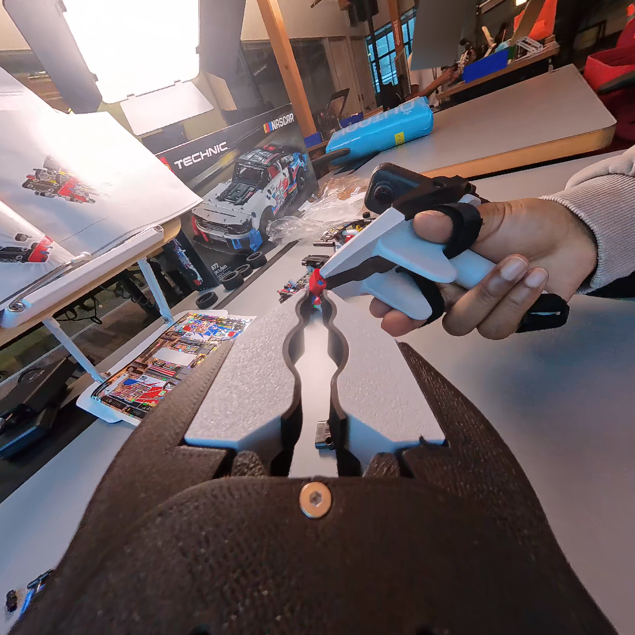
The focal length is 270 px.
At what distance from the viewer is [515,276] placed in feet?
0.53

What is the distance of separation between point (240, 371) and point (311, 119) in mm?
4692

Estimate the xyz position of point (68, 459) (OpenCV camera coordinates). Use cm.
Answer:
(-29.2, 16.7, 31.3)

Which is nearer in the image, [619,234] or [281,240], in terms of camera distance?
[619,234]

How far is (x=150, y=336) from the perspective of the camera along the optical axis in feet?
1.66

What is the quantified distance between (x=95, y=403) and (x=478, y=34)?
203.81 inches

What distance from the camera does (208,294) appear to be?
55.3 centimetres

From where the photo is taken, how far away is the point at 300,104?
372.5 cm

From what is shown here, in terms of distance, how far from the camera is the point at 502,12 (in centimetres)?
323.6

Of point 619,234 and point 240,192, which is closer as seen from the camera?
point 619,234

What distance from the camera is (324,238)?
1.317ft

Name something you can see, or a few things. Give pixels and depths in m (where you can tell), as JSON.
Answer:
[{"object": "grey table", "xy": [515, 446]}, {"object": "stand", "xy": [126, 251], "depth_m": 0.352}, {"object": "sticker sheet", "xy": [172, 357], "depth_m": 0.402}]

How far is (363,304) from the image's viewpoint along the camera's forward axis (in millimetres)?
353

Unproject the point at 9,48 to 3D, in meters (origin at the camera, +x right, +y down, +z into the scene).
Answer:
(-2.702, -2.359, 2.339)

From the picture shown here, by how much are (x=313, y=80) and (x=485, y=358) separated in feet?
21.48

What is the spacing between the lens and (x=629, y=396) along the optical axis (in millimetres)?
170

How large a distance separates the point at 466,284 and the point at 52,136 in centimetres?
53.1

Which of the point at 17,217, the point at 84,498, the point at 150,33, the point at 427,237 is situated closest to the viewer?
the point at 427,237
